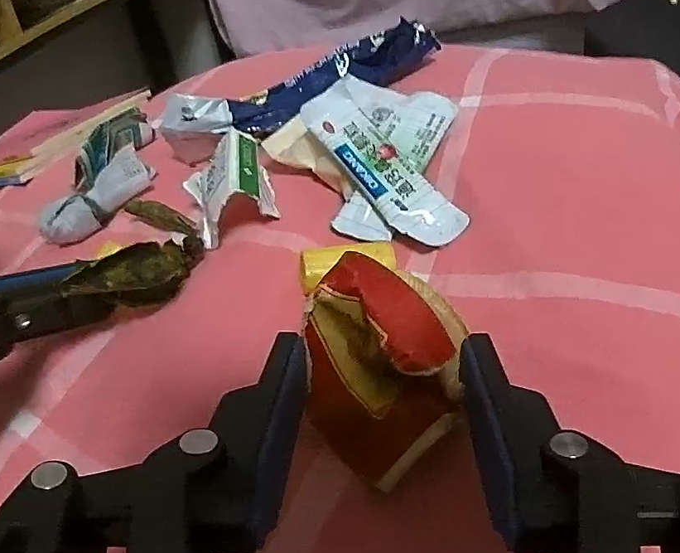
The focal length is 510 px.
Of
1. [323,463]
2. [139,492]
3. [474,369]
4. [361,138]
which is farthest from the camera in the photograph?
[361,138]

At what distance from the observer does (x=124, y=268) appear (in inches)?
6.40

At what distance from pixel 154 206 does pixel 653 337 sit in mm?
197

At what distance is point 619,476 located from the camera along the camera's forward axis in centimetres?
6.7

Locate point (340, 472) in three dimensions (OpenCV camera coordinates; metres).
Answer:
(-0.001, 0.049, 0.120)

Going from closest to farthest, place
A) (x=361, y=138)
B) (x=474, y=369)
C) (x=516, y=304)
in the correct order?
1. (x=474, y=369)
2. (x=516, y=304)
3. (x=361, y=138)

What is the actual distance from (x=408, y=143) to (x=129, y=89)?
1.352m

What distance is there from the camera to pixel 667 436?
105 mm

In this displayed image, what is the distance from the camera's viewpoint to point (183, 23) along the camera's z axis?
47.35 inches

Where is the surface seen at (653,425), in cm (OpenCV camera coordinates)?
(7.8, 4.1, 10.8)

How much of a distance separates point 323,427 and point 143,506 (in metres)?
0.057

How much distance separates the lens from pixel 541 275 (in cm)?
14.8

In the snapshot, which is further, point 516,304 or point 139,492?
point 516,304

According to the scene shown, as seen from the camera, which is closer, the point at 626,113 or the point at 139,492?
the point at 139,492

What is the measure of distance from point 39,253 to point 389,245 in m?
0.188

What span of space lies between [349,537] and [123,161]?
201 mm

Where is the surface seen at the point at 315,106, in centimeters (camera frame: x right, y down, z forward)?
(-1.1, -7.0, 20.3)

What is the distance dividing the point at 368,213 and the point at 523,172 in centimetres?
6.2

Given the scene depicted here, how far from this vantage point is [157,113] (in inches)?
13.35

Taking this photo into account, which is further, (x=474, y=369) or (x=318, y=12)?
(x=318, y=12)

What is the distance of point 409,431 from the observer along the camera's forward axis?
108mm

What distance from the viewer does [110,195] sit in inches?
9.09

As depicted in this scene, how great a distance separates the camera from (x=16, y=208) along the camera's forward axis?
29.0 centimetres
